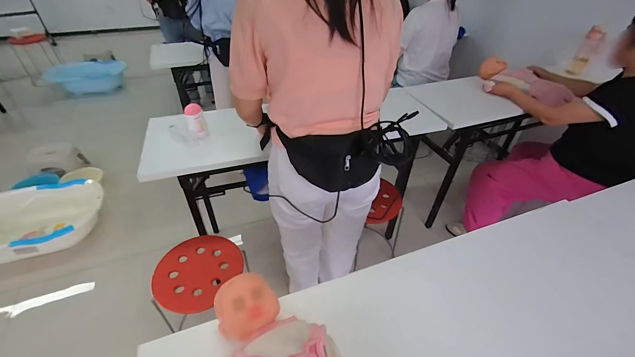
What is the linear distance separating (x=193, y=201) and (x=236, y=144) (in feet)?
0.881

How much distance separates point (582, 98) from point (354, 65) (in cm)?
110.4

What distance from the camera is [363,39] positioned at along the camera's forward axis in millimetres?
643

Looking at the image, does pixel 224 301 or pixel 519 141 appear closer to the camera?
pixel 224 301

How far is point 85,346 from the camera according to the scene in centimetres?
154.8

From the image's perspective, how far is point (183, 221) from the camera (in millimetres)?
2004

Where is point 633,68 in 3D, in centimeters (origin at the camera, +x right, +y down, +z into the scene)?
(116.4, -40.4, 107.9)

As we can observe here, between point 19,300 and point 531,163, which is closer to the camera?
point 531,163

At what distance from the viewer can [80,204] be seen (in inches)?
66.61

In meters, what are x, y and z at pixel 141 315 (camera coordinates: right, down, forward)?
(-1.094, 0.852, 1.826)

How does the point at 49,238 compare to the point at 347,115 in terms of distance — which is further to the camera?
the point at 49,238

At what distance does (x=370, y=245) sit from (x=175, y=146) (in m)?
1.180

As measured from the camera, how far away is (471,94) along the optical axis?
1.474 metres

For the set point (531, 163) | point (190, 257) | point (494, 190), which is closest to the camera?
point (190, 257)

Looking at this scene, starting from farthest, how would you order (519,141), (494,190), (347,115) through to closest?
(519,141) > (494,190) > (347,115)

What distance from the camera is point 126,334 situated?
172.4 cm

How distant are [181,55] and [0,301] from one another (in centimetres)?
158.2

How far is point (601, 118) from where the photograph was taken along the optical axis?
1.091 meters

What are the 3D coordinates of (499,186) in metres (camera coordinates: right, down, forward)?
(0.888, 0.039, 1.429)

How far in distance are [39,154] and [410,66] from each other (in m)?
2.378

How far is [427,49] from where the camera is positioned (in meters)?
1.779

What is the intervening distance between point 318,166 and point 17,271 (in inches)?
70.49

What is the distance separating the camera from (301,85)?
2.208ft
